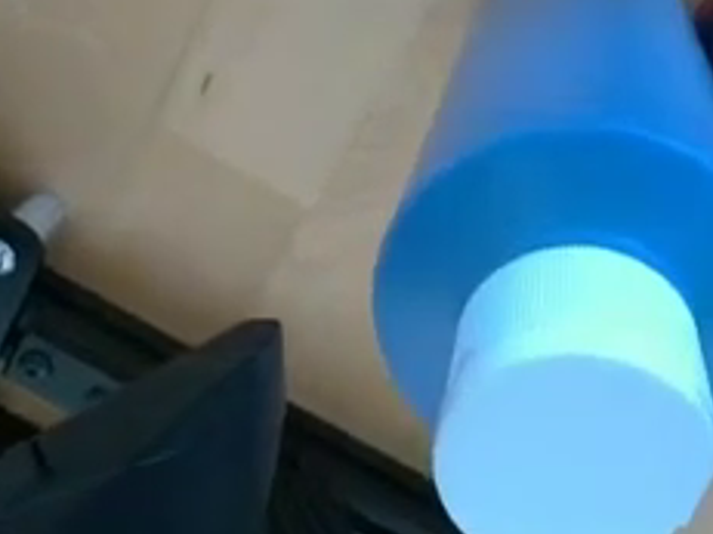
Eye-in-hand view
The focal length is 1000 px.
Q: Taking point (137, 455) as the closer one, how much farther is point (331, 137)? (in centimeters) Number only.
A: 18.4
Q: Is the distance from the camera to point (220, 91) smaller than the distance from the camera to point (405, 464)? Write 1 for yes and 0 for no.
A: 1
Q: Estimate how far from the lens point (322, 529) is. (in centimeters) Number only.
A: 26.9
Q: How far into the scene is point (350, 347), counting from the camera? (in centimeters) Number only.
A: 28.9
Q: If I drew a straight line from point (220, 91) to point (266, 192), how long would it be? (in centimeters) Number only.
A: 3.0
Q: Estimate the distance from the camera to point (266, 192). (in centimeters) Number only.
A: 27.0
